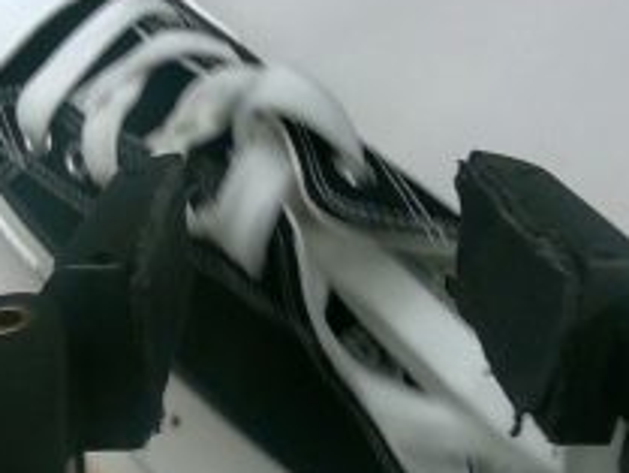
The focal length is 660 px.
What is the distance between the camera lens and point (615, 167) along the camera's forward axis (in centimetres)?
20.4

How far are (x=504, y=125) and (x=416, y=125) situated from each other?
28 mm

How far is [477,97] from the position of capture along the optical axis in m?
0.21

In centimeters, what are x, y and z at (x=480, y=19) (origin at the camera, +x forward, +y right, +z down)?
(22.3, 5.6, -7.4)

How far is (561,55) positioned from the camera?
0.710 ft

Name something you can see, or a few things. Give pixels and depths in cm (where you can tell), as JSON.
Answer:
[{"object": "platform", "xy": [582, 28], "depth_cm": 21.8}, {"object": "sneaker", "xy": [100, 115]}]

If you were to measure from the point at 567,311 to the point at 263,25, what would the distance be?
17.7 centimetres

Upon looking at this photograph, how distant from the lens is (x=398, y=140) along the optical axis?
0.21 metres

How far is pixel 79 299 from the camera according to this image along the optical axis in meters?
0.08

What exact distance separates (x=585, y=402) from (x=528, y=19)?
0.17m

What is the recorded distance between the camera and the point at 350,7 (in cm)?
22.8

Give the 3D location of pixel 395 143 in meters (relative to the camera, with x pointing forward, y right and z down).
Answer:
(0.212, 0.026, -0.030)

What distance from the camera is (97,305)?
78mm

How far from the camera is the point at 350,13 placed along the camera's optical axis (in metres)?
0.23
